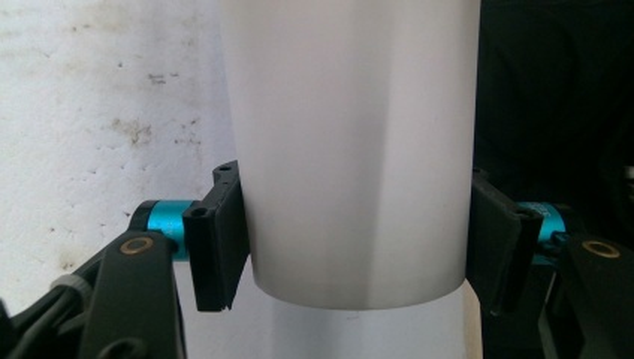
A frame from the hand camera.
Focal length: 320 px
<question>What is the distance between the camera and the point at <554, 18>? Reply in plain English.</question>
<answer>11.5 inches.</answer>
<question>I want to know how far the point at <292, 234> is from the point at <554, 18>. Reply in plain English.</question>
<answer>About 14.0 inches.</answer>
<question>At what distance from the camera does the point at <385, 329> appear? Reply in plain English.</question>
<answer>Roughly 6.8 inches from the viewpoint.</answer>
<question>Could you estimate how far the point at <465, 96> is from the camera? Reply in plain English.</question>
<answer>About 2.6 inches.</answer>
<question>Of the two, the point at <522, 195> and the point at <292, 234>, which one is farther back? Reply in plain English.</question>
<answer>The point at <522, 195>.</answer>
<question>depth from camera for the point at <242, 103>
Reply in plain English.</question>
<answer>That's 2.6 inches.</answer>
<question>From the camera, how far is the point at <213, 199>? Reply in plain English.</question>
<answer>It's about 2.8 inches away.</answer>
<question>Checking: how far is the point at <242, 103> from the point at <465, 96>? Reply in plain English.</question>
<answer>Best guess: 1.8 inches.</answer>
